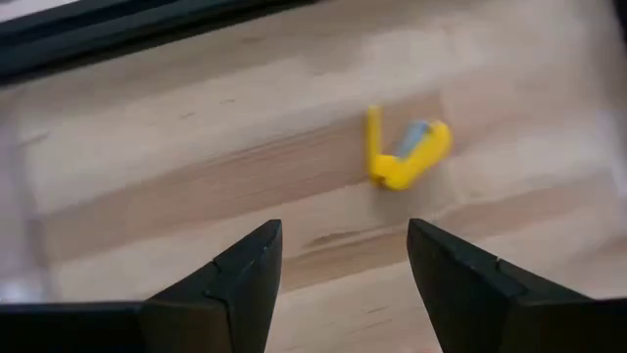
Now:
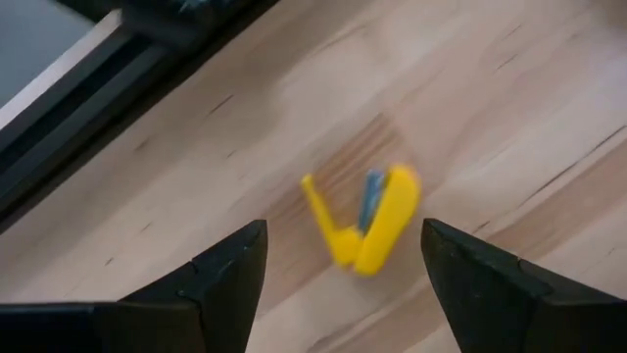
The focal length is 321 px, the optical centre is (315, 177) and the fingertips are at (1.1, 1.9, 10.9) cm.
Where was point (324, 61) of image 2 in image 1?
[411, 37]
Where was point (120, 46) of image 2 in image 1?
out of view
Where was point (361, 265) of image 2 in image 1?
[391, 181]
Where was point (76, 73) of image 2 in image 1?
out of view
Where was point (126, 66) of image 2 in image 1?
out of view
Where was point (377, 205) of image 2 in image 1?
[417, 143]
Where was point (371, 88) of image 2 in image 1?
[437, 70]
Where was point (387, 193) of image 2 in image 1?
[426, 138]
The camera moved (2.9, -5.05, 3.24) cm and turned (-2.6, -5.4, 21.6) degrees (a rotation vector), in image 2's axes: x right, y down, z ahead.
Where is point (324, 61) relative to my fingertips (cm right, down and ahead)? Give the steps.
Match in image 1: (411, 37)
Lens distortion: small
With the camera's turn undone = (411, 37) rotated by (2.6, 5.4, -21.6) degrees = (382, -17)
Disparity in y = -17 - 61 = -78 px
Pixels from centre = -17 - 177 = -194 px
Depth = (focal length * move down - pixels from centre * move ahead) / disparity = (321 * (-5.05) - (-194) * 3.24) / (-78) = (-1621.05 - (-628.56)) / (-78) = -992.49 / (-78) = 12.7 cm
Right of the camera = (x - centre x) * depth / focal length = (324 - 315) * 12.7 / 321 = 0.4 cm
Down from the camera = (y - centre y) * depth / focal length = (61 - 177) * 12.7 / 321 = -4.6 cm
Offset = (right, down, depth) - fingertips = (0.4, -4.6, 12.7) - (1.1, 1.9, 10.9) = (-0.7, -6.5, 1.8) cm
Between the fingers? no
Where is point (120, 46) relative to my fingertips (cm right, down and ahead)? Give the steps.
Match in image 1: out of view, so can't triangulate
Depth by eye: about 11.3 cm
Right of the camera: about -7.0 cm
Down from the camera: about -4.7 cm
Offset = (right, down, depth) - fingertips = (-7.0, -4.7, 11.3) - (1.1, 1.9, 10.9) = (-8.1, -6.6, 0.4) cm
Between the fingers? no
